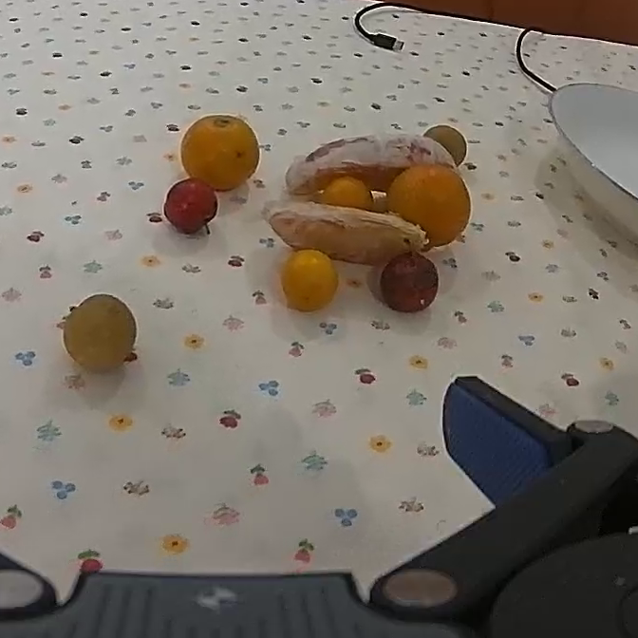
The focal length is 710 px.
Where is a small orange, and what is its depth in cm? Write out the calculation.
Pixel: (309, 277)
Edge pixels: (309, 250), (309, 311)
Span in the image = 311 − 250 = 61 px
Real span ≈ 2.5 cm
Distance = focal length × real span / span in the image = 710 × 2.5 / 61 = 29.1 cm
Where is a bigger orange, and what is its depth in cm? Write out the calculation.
Pixel: (430, 196)
Edge pixels: (401, 173), (466, 226)
Span in the image = √((466 − 401)² + (226 − 173)²) = 84 px
Real span ≈ 3.9 cm
Distance = focal length × real span / span in the image = 710 × 3.9 / 84 = 33.0 cm
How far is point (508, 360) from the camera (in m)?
0.272
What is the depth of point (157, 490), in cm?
21.1
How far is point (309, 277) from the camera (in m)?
0.279
